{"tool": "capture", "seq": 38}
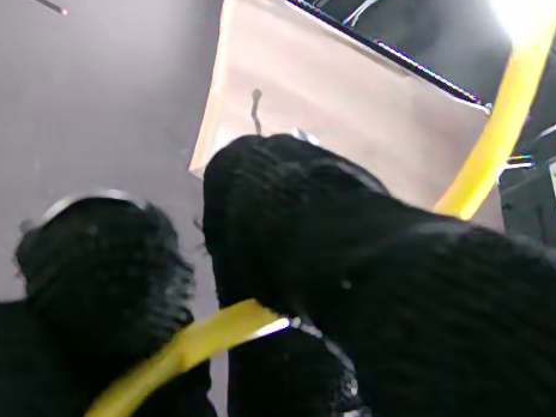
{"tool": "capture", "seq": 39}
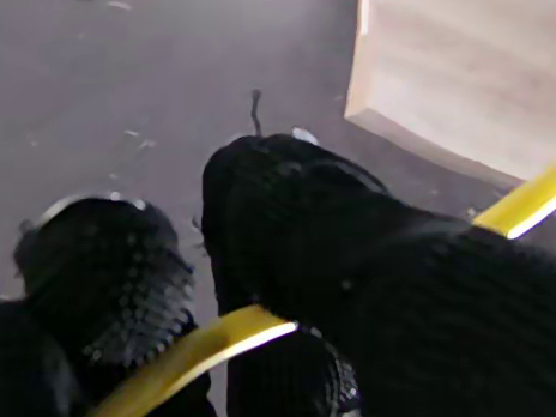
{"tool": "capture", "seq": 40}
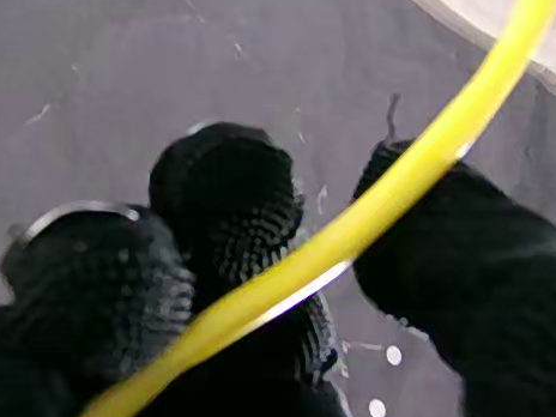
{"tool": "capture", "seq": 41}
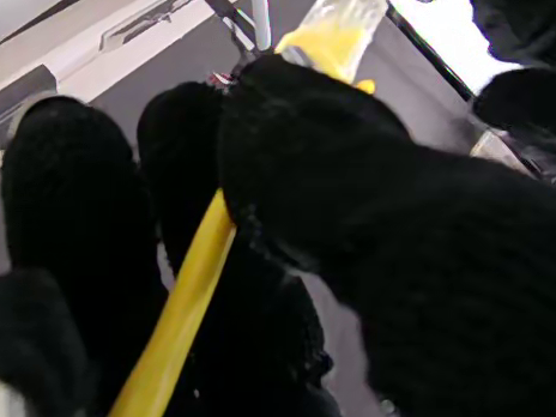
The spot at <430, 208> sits 5.9 cm from the camera.
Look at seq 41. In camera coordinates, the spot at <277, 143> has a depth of 7.0 cm.
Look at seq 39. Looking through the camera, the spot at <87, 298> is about 7.6 cm away.
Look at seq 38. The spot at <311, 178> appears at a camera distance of 8.3 cm.
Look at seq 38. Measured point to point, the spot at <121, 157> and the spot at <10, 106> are 13.8 cm apart.
